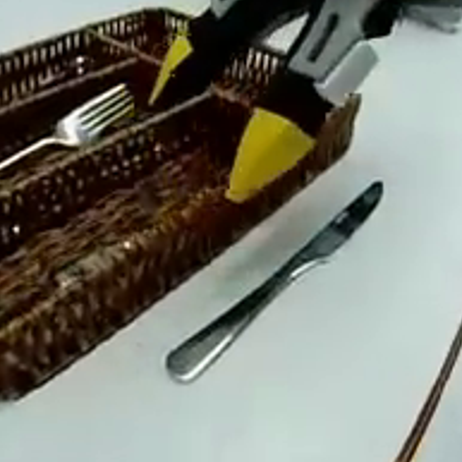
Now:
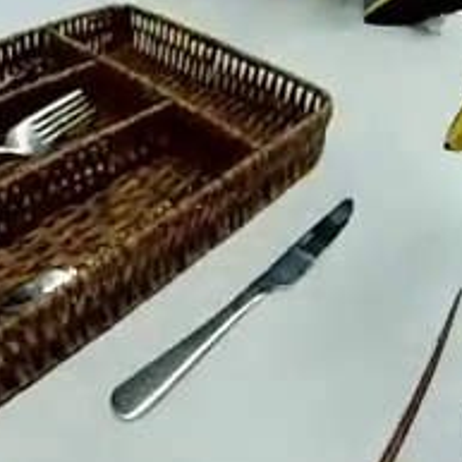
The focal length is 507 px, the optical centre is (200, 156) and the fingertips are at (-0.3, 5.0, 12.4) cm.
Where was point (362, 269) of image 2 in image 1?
[396, 241]
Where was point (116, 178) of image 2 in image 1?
[162, 164]
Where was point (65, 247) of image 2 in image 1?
[117, 227]
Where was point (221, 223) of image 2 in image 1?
[262, 203]
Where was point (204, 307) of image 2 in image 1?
[251, 278]
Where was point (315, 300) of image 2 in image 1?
[354, 269]
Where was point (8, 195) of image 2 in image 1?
[63, 177]
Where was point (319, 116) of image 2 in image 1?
[348, 105]
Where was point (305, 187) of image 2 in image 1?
[338, 171]
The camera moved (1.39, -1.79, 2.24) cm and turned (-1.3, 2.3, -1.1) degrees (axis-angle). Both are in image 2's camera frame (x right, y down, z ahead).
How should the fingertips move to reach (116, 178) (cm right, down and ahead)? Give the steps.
Same point in image 1: (162, 164)
Lens distortion: small
Without the rotation = (162, 164) rotated by (1.3, -2.3, 1.1) degrees = (141, 152)
Disparity in y = 152 - 178 = -26 px
Pixels from centre = 152 - 156 = -4 px
Depth = (focal length * move down - pixels from centre * move ahead) / disparity = (507 * (-1.79) - (-4) * 2.24) / (-26) = (-907.53 - (-8.96)) / (-26) = -898.57 / (-26) = 34.6 cm
Right of the camera = (x - centre x) * depth / focal length = (116 - 200) * 34.6 / 507 = -5.7 cm
Down from the camera = (y - centre y) * depth / focal length = (178 - 156) * 34.6 / 507 = 1.5 cm
Offset = (right, down, depth) - fingertips = (-5.7, 1.5, 34.6) - (-0.3, 5.0, 12.4) = (-5.4, -3.5, 22.2) cm
Between the fingers? no
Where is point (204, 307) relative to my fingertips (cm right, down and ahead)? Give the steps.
Same point in image 1: (251, 278)
Lens distortion: small
Without the rotation = (251, 278) rotated by (1.3, -2.3, 1.1) degrees = (228, 266)
Disparity in y = 266 - 307 = -41 px
Pixels from centre = 266 - 156 = 110 px
Depth = (focal length * move down - pixels from centre * move ahead) / disparity = (507 * (-1.79) - 110 * 2.24) / (-41) = (-907.53 - 246.4) / (-41) = -1153.93 / (-41) = 28.1 cm
Right of the camera ~ 0.2 cm
Down from the camera ~ 8.6 cm
Offset = (right, down, depth) - fingertips = (0.2, 8.6, 28.1) - (-0.3, 5.0, 12.4) = (0.5, 3.6, 15.7) cm
Between the fingers? no
